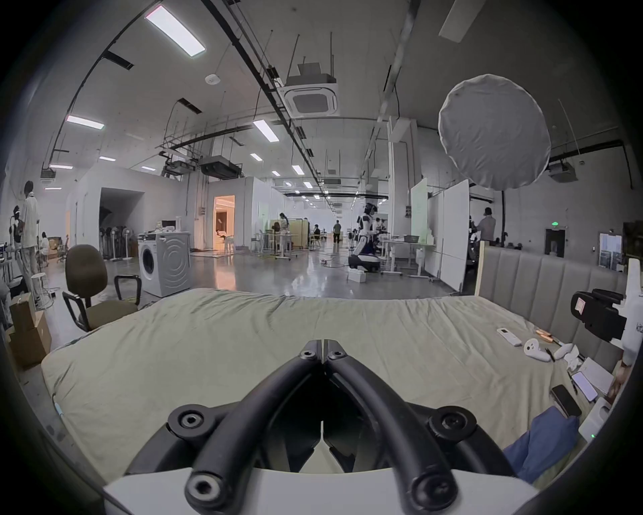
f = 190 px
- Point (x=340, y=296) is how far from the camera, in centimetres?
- Point (x=340, y=296) has a depth from the camera of 264.7 cm.
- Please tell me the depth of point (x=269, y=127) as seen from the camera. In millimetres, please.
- From where the picture was taken, point (x=269, y=127) is about 3814 mm away.
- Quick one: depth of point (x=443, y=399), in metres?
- Relative to the camera, point (x=443, y=399) sits at a depth of 0.319 m.
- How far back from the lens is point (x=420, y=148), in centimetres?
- The distance from the camera to point (x=420, y=148) is 573.9 cm.
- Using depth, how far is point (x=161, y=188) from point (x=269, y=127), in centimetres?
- The segment joining point (x=161, y=188) and point (x=269, y=127) has a length of 487.2 cm.
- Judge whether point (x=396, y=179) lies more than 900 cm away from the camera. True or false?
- false
